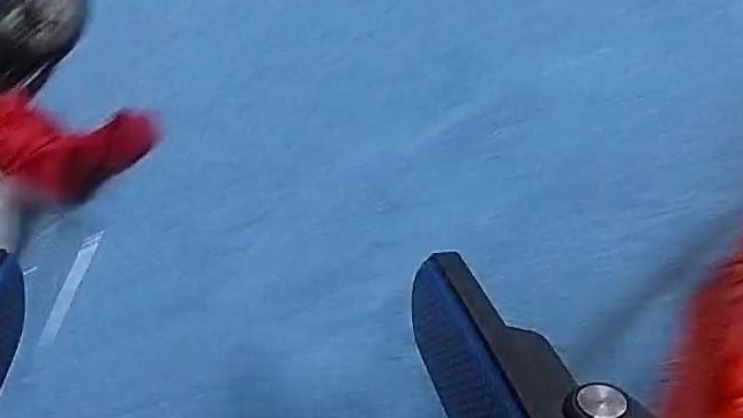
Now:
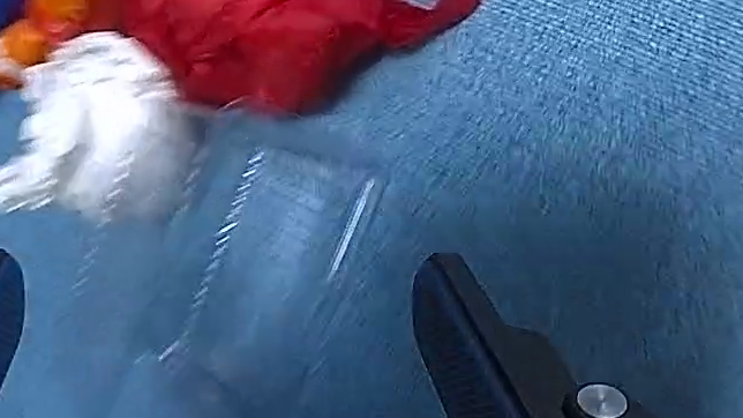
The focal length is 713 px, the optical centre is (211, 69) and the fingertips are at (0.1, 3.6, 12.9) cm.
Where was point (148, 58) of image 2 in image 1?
out of view
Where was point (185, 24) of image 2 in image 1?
[8, 152]
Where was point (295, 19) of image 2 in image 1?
[59, 147]
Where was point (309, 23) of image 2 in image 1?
[64, 150]
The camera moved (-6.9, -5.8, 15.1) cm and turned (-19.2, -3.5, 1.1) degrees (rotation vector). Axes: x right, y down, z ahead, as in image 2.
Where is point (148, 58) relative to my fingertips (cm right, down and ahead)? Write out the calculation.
Match in image 1: out of view, so can't triangulate
Estimated depth ≈ 18.1 cm
Right of the camera = (x − centre x) × depth ÷ focal length = (148 − 211) × 18.1 ÷ 713 = -1.6 cm
Down from the camera = (y − centre y) × depth ÷ focal length = (58 − 69) × 18.1 ÷ 713 = -0.3 cm
Offset = (right, down, depth) − fingertips = (-1.6, -0.3, 18.1) − (0.1, 3.6, 12.9) = (-1.7, -3.9, 5.2) cm
Between the fingers? no
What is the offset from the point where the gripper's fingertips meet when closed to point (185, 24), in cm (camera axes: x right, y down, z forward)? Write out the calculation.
Match in image 1: (8, 152)
Lens distortion: too large to triangulate
Estimated depth ≈ 17.3 cm
Right of the camera = (x − centre x) × depth ÷ focal length = (185 − 211) × 17.3 ÷ 713 = -0.6 cm
Down from the camera = (y − centre y) × depth ÷ focal length = (24 − 69) × 17.3 ÷ 713 = -1.1 cm
Offset = (right, down, depth) − fingertips = (-0.6, -1.1, 17.3) − (0.1, 3.6, 12.9) = (-0.7, -4.7, 4.4) cm
Between the fingers? no
